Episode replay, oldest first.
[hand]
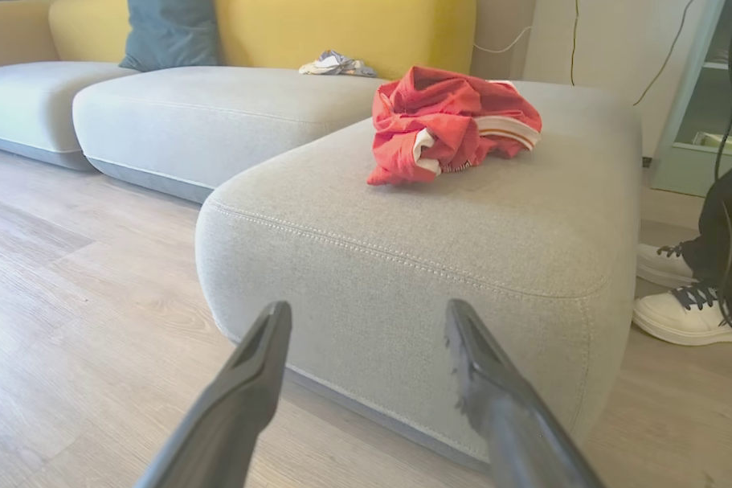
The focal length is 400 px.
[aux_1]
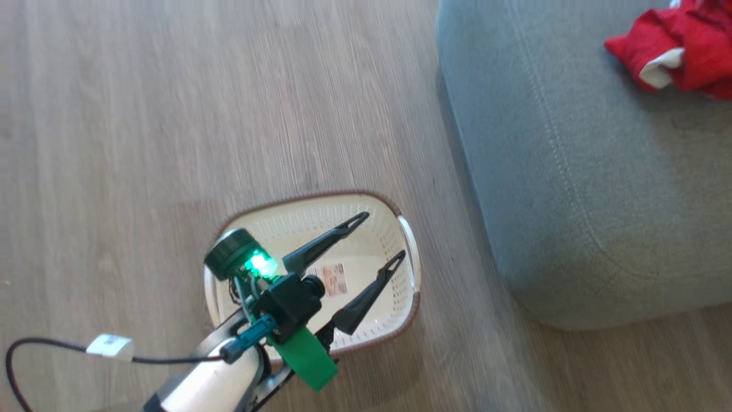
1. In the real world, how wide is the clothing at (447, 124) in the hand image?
118mm.
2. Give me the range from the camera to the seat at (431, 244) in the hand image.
411mm.
